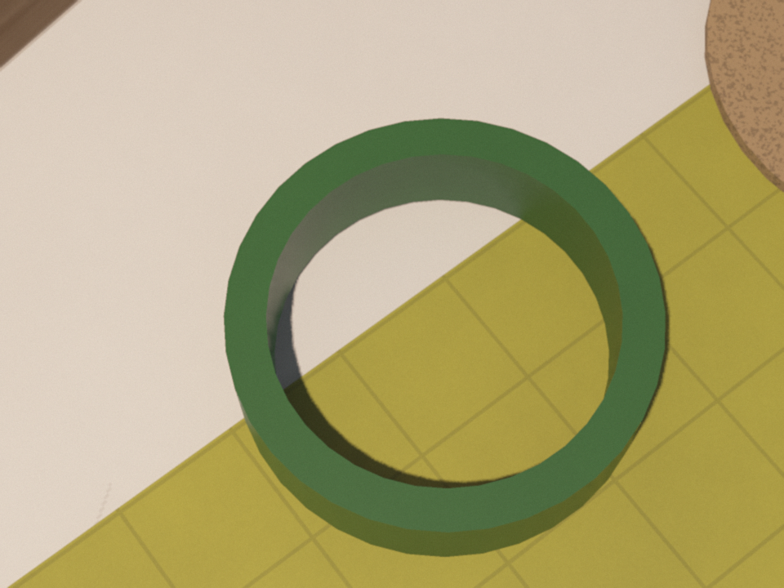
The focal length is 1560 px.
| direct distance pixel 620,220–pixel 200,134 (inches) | 4 |
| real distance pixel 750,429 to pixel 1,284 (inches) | 7 |
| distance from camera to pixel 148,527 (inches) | 13 |
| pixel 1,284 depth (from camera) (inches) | 14 |
